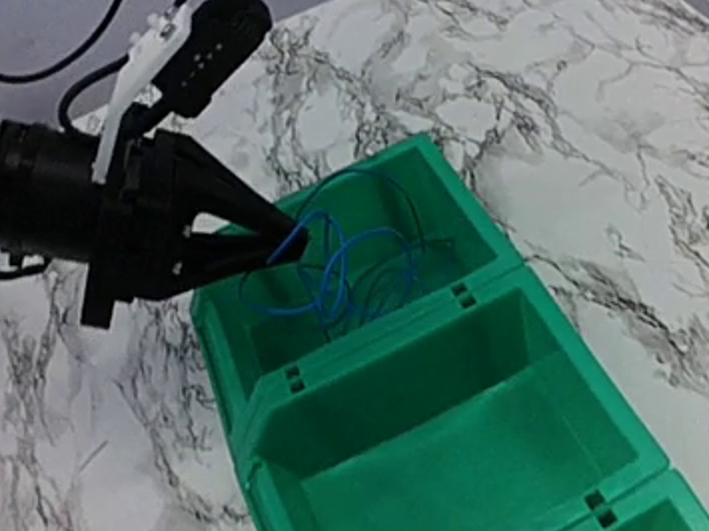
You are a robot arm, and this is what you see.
I'd like the distance from the camera to point (x=524, y=296).
Answer: 316 mm
the depth at point (x=222, y=442)?
Answer: 405 mm
How far is it from point (x=222, y=442) over to point (x=674, y=390)?
Answer: 264 mm
Please identify which of point (x=358, y=436) and point (x=642, y=80) is nearest the camera.
Answer: Point (x=358, y=436)
